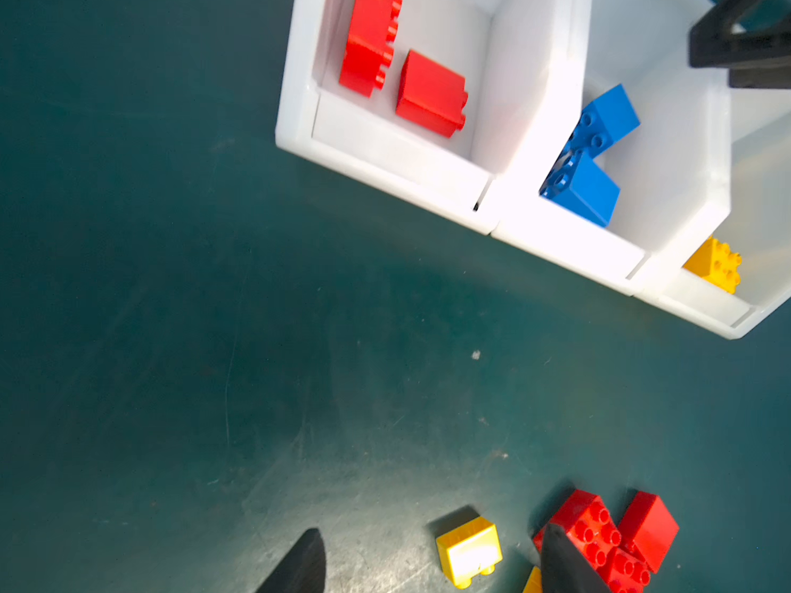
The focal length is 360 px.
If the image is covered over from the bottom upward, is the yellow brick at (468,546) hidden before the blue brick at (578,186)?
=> Yes.
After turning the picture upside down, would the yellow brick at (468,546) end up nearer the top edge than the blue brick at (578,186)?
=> Yes.
